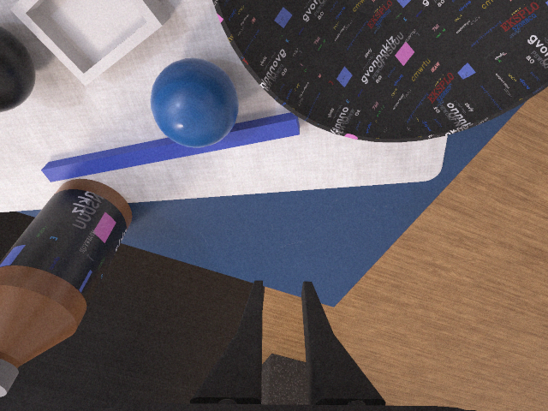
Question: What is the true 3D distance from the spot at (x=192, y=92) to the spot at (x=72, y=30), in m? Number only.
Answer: 0.10

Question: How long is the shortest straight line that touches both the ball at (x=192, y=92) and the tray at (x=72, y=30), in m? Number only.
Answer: 0.02

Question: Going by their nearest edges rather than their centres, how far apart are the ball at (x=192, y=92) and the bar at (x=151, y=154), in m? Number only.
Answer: 0.01

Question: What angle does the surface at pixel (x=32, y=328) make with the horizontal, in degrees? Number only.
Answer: 57

